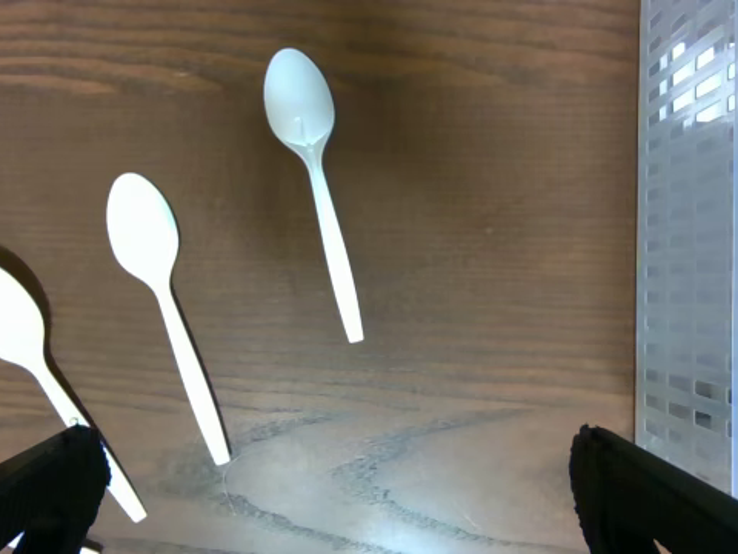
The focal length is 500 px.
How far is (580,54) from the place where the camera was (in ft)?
0.949

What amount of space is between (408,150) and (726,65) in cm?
14.2

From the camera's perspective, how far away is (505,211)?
283 millimetres

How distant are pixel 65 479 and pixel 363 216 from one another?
21.5 cm

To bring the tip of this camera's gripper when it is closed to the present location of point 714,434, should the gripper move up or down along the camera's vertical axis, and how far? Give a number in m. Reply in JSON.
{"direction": "down", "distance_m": 0.031}

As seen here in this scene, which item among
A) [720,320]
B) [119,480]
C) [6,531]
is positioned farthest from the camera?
[119,480]

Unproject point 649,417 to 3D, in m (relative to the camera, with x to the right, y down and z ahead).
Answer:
(0.145, 0.073, 0.268)

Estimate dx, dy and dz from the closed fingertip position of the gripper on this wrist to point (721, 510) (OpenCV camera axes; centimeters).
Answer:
(5.2, -0.5, -2.9)

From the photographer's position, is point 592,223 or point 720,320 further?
point 592,223

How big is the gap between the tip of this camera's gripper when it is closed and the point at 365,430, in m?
0.185

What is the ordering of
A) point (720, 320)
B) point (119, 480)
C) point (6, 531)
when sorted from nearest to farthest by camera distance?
point (6, 531)
point (720, 320)
point (119, 480)

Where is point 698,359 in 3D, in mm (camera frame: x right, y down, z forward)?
(143, 36, 227)

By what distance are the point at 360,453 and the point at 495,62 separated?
0.230m

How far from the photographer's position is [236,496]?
0.877 feet

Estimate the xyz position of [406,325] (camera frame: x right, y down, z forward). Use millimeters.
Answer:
(20, 27, 277)

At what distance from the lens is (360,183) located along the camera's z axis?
27.8cm

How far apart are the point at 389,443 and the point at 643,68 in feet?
0.823

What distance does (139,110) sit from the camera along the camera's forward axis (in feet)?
0.893

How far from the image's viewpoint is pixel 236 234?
0.273 meters

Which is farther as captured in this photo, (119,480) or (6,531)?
(119,480)

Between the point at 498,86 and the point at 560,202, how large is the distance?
0.240ft

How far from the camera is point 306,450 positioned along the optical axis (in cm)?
27.1

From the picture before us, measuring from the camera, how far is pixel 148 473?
265mm

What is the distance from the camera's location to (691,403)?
232 mm

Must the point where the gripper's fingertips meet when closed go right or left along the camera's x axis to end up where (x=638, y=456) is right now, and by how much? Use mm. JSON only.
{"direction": "right", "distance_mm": 50}

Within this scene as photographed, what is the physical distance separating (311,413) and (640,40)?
0.912 feet
